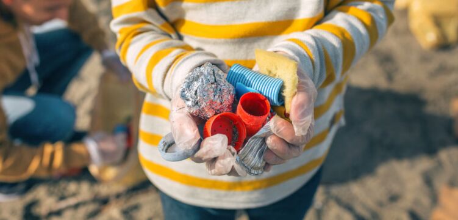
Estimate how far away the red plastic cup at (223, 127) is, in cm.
64.7
